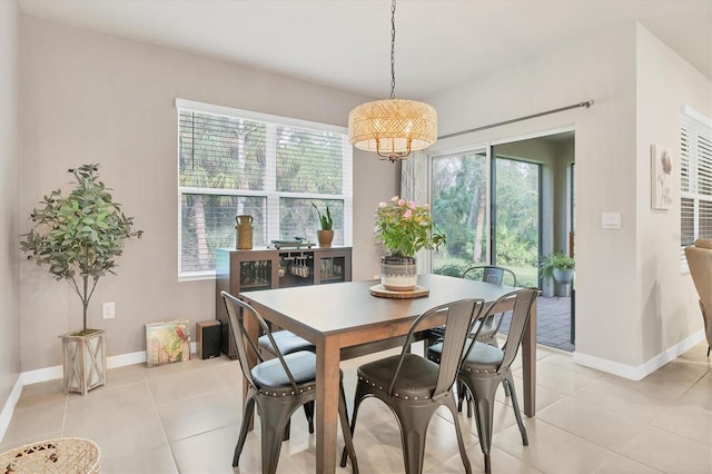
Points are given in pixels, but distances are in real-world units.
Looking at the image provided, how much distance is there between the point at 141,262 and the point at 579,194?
3.87m

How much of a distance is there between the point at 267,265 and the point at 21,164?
2003 mm

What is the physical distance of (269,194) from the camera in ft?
13.4

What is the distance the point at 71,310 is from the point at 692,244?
5.87 m

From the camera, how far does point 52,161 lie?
3.04m

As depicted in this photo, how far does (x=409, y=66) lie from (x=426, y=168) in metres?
1.47

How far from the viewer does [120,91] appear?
130 inches

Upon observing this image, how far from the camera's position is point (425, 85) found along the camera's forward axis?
450 centimetres

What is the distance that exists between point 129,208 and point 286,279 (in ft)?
4.97

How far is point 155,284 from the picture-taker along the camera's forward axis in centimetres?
347

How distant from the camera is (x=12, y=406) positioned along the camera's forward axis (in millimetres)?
2518

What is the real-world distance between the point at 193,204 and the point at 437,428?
9.37 feet

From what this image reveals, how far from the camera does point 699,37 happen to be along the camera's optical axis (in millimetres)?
3287

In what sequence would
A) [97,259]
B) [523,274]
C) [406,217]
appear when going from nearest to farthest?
[406,217]
[97,259]
[523,274]

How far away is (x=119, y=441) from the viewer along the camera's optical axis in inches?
85.7

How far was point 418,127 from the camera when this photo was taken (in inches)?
89.7

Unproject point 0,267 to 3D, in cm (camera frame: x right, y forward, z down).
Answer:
(-210, 231, 18)

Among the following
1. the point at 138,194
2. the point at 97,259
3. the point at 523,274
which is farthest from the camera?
the point at 523,274

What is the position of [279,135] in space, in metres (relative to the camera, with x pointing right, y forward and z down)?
(-0.81, 4.16, -1.08)

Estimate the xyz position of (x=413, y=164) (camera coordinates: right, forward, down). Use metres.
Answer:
(0.73, 4.97, -0.93)

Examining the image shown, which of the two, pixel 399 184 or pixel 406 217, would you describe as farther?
pixel 399 184

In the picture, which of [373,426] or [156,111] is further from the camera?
[156,111]

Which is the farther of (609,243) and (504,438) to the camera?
(609,243)
